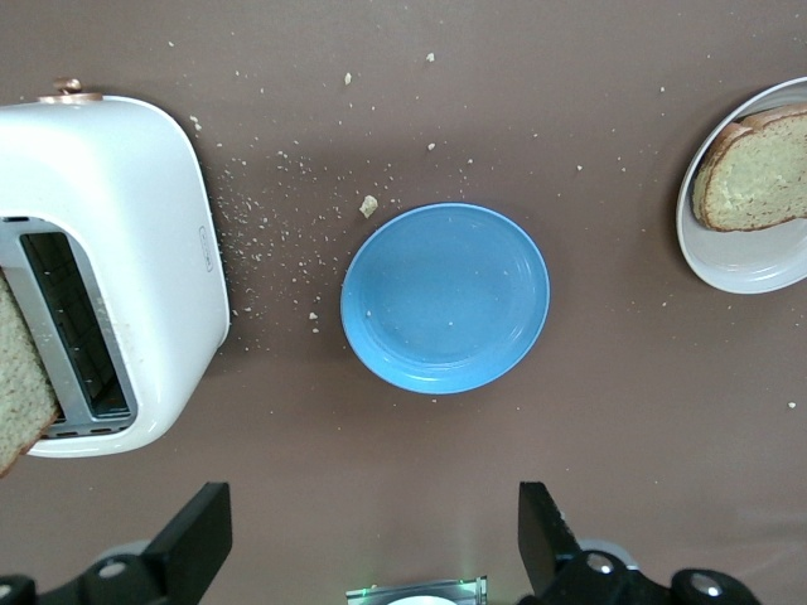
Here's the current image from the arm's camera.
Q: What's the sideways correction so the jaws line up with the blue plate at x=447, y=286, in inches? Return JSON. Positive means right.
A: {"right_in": 1.9}
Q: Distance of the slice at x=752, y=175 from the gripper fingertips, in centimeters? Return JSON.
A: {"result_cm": 44.6}
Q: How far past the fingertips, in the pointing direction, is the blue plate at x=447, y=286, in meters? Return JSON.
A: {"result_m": 0.314}
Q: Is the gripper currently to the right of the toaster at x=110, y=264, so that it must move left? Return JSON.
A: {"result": true}
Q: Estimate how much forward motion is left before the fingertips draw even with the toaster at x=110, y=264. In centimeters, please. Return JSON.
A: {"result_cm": 12.0}
